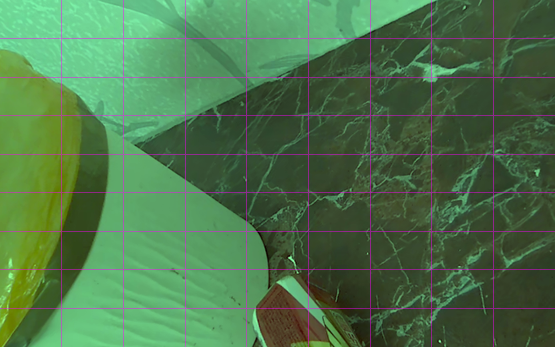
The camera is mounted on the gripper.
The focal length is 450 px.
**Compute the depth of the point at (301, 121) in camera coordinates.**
59.2 cm.

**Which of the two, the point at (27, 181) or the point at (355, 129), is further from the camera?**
The point at (355, 129).

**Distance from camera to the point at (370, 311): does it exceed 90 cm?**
No.

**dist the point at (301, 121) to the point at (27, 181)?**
33.9 cm.

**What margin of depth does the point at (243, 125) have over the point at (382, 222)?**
25.4 cm.

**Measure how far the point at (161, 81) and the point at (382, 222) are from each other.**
51.0 cm.

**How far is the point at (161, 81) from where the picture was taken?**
80.0 cm.

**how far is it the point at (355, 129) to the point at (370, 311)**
20.2 cm.

